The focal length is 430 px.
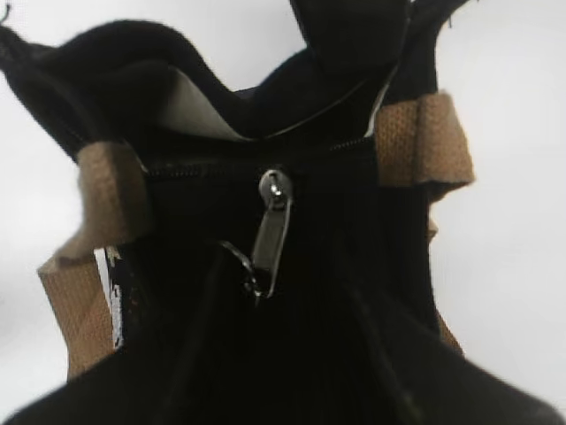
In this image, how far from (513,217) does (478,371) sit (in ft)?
1.06

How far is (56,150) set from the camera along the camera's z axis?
0.29 meters

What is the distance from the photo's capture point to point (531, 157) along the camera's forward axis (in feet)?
1.20

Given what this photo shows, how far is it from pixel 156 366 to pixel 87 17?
31.1 centimetres

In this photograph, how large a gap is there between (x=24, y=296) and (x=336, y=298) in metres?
0.25

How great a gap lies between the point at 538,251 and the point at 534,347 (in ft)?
0.24

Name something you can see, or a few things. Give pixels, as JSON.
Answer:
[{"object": "zipper", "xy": [272, 232]}]

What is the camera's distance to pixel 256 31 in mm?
333

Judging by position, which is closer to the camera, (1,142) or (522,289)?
(1,142)

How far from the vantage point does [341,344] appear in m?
0.10

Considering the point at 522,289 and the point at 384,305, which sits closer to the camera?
the point at 384,305

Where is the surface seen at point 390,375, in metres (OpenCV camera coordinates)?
(0.016, 0.027, 0.066)

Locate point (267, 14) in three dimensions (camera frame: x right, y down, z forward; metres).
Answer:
(-0.014, -0.141, 0.337)

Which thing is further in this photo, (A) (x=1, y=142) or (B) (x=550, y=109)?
(B) (x=550, y=109)

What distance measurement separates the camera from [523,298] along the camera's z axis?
13.55 inches

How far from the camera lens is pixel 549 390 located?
33.6cm

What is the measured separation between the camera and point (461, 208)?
0.34 meters

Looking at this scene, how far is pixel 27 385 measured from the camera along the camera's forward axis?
0.877 ft
